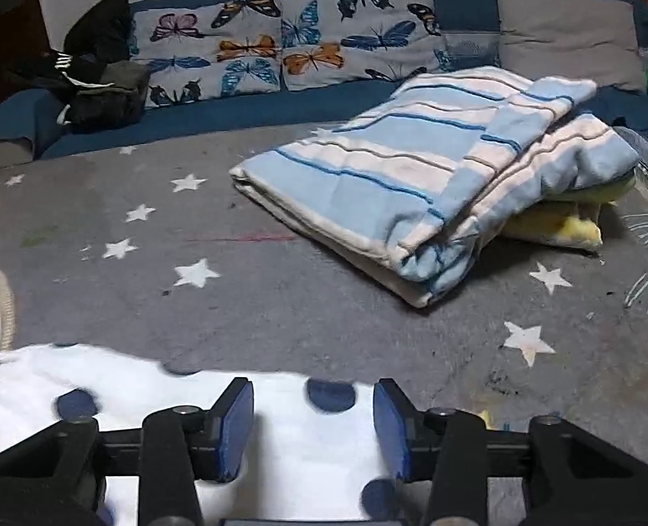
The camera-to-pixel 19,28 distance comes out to 188.2 centimeters.
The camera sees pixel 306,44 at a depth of 161.5 centimeters.
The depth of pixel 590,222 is 27.0 centimeters.
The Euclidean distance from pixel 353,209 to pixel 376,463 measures 15.2 centimeters.
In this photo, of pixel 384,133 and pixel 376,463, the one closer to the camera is pixel 376,463.
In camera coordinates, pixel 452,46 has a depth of 168.5 centimeters.
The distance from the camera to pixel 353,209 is 27.4 centimeters.
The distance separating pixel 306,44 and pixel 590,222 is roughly 156.3 centimeters.
